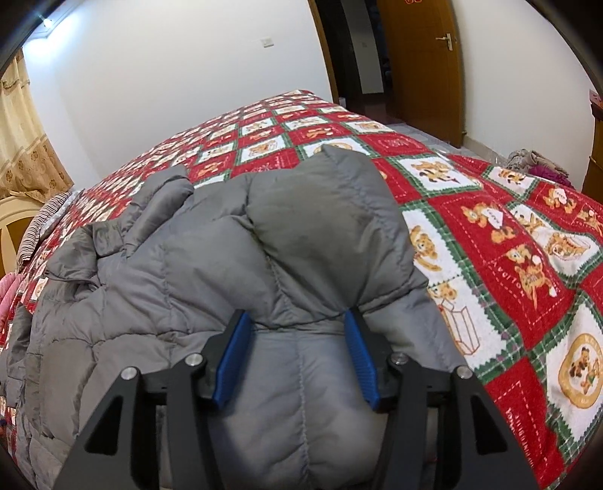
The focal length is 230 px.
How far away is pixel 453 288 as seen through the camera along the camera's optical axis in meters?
0.116

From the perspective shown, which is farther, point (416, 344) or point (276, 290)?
point (276, 290)

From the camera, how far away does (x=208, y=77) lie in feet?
4.636

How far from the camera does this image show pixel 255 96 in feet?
5.339

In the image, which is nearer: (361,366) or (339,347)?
(361,366)

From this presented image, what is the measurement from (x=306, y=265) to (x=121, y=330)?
129mm

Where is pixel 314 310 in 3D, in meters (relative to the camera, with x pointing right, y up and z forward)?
(0.010, -0.028, 0.116)

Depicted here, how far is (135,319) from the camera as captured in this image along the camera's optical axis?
0.117 m

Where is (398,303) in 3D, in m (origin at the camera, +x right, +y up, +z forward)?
(0.053, -0.025, 0.110)

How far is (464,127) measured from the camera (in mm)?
1310

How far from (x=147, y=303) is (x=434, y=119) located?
2.372 metres

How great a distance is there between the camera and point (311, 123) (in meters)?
0.390

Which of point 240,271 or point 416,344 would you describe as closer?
point 416,344

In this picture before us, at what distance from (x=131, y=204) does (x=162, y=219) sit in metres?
0.068

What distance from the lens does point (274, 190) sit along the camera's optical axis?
12.9 centimetres

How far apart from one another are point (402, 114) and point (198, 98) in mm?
2102

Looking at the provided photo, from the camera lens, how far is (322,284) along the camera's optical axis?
4.47 inches
